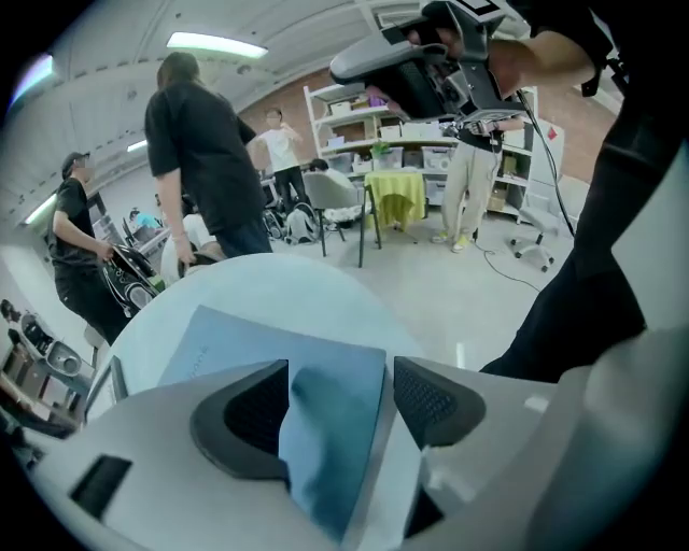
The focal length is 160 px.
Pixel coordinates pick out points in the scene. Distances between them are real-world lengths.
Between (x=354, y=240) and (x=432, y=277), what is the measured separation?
3.006 feet

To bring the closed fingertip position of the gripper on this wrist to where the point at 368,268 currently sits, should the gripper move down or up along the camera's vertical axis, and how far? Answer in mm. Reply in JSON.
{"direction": "up", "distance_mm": 133}

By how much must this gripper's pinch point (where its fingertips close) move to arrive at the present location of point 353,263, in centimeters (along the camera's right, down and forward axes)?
(8.0, -18.8, 137.9)

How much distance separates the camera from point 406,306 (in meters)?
1.055

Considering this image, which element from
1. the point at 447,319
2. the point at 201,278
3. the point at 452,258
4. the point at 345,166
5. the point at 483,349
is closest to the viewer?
the point at 201,278

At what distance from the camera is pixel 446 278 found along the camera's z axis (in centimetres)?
117.7

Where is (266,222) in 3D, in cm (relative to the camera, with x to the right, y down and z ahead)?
(-108.8, -78.0, 208.8)

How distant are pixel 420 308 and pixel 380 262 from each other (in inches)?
22.62

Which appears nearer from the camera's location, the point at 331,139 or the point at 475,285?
the point at 475,285

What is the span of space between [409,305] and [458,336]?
1.208 ft

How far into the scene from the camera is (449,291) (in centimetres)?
108.0

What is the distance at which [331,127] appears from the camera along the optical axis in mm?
2235

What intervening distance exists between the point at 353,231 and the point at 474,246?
4.450ft

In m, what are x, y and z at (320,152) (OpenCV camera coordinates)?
(-0.364, -1.920, 2.107)

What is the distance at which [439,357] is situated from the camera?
30.11 inches

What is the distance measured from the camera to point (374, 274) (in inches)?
52.24

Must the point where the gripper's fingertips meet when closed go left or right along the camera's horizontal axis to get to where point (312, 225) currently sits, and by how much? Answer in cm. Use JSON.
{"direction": "left", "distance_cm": 38.0}

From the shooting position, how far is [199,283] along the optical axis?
9.58 inches

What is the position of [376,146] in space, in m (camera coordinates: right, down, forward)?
(0.285, -1.166, 1.202)

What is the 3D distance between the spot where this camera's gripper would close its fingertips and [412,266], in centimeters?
136.6

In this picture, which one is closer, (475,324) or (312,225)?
(475,324)

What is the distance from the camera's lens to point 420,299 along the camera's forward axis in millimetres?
1076

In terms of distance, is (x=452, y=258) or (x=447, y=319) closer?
(x=447, y=319)

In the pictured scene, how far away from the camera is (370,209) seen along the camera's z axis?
1267 mm

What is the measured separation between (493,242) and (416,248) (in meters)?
0.946

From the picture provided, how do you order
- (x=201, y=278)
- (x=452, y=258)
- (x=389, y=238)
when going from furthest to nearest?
(x=389, y=238)
(x=452, y=258)
(x=201, y=278)

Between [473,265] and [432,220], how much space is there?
94.6 cm
